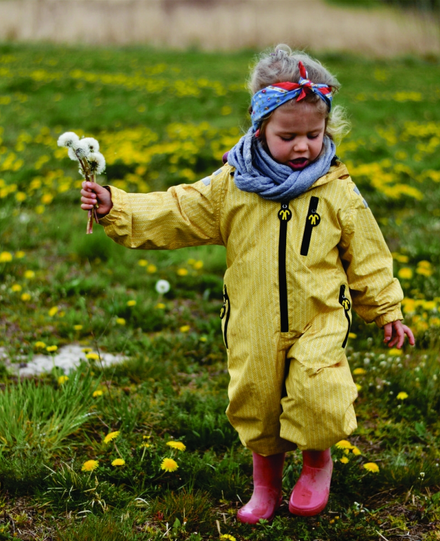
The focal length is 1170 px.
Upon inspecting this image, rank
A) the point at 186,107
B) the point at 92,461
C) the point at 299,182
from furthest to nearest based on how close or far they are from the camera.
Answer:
the point at 186,107 → the point at 92,461 → the point at 299,182

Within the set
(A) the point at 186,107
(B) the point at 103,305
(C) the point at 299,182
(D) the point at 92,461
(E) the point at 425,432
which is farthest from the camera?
(A) the point at 186,107

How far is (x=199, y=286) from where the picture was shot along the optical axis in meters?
8.41

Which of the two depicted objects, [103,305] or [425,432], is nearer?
[425,432]

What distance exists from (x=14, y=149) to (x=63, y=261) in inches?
200

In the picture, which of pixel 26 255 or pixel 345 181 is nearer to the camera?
pixel 345 181

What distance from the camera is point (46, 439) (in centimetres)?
491

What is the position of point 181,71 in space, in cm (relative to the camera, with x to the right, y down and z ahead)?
(-79, -409, 2405)

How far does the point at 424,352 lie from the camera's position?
659cm

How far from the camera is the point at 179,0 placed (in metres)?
36.7

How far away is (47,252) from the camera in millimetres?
9242

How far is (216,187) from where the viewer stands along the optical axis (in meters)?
4.29

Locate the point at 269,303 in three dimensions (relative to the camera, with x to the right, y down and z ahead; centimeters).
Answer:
(17, 11, 407)

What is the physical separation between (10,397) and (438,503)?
74.6 inches

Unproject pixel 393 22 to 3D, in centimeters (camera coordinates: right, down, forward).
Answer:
(573, -818, 3869)

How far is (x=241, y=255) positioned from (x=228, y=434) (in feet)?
4.39

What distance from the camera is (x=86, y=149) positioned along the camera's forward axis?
404 centimetres

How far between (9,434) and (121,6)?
30627 mm

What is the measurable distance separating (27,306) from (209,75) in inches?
644

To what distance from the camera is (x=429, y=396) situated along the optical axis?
5.82 metres

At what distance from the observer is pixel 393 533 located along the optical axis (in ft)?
14.5

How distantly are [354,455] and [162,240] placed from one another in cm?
140

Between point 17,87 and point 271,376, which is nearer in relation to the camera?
point 271,376
